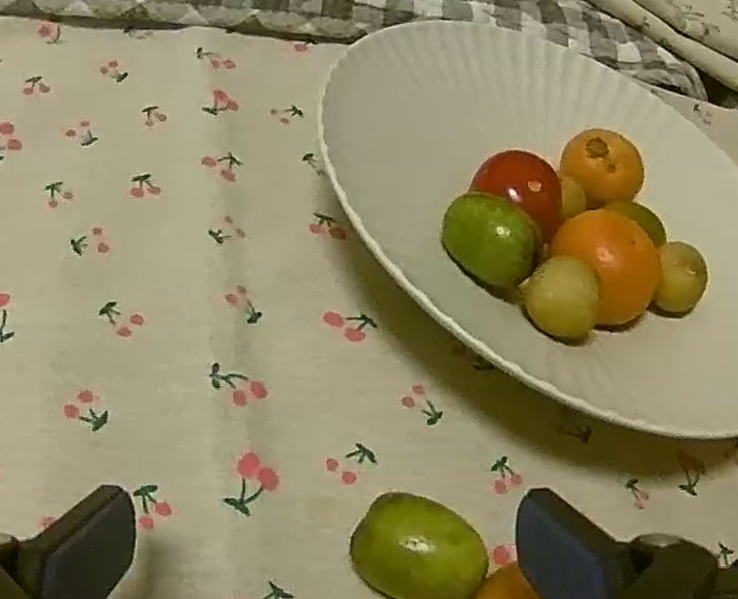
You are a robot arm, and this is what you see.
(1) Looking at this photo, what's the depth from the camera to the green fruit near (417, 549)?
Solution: 183 mm
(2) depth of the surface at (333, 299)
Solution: 253 mm
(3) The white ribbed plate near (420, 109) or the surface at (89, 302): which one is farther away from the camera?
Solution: the white ribbed plate near (420, 109)
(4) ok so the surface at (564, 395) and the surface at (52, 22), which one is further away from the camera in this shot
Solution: the surface at (52, 22)
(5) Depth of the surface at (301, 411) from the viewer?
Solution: 221 mm
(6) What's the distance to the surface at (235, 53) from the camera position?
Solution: 321 mm
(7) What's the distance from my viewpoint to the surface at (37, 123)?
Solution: 264 mm
